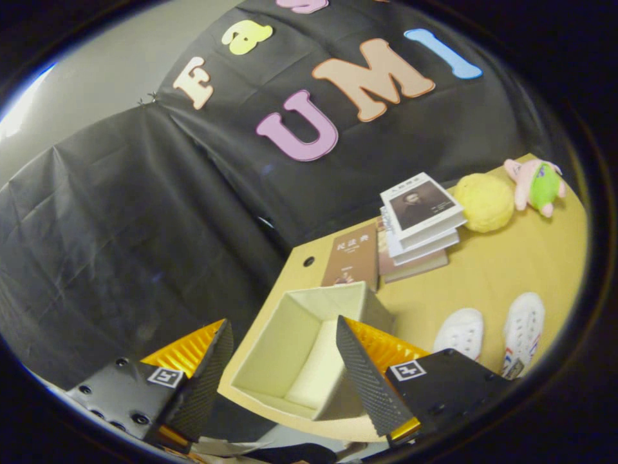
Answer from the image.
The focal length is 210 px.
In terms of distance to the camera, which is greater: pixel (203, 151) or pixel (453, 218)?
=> pixel (203, 151)
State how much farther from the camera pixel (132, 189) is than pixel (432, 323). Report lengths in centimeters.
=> 33.3 cm
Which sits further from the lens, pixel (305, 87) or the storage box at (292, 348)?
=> pixel (305, 87)
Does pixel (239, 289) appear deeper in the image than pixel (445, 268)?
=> yes
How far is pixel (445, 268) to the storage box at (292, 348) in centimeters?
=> 39.4 cm
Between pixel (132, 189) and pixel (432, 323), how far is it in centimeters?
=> 113.1 cm
